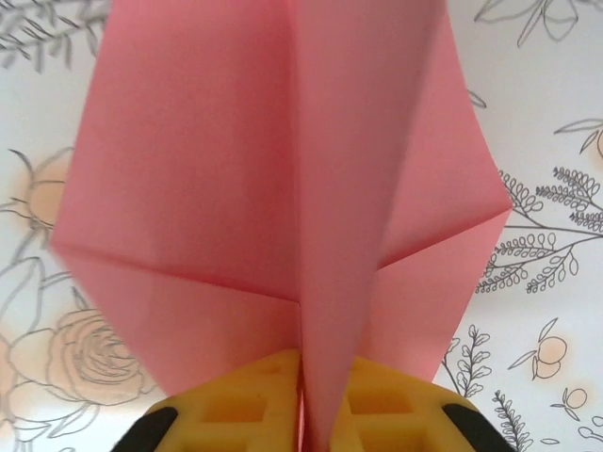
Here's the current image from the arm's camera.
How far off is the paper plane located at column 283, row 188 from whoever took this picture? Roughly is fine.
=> 3 in
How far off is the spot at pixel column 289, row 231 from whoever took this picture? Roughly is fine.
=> 3 in
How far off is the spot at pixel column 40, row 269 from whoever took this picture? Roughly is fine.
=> 3 in
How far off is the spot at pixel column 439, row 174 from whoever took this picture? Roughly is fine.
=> 4 in
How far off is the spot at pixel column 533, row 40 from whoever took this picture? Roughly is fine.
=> 3 in
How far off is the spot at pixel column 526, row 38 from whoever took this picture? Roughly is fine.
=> 3 in
